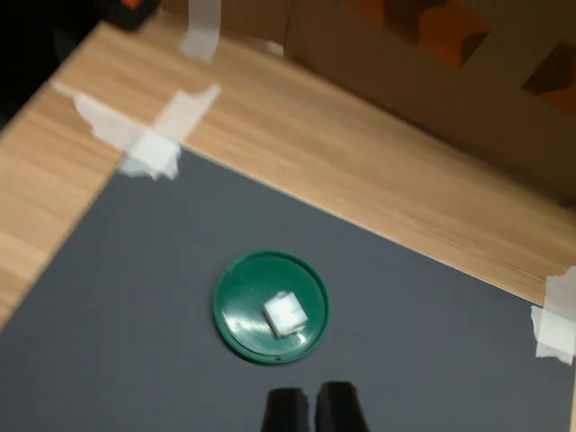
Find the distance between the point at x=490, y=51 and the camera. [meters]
About 0.443 m.
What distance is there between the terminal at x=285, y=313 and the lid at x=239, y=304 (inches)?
About 1.4 in.
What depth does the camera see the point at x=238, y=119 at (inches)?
About 20.1 in.
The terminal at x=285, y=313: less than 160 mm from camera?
Nope.
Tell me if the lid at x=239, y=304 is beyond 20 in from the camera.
Nope.
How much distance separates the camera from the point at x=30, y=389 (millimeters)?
About 360 mm.
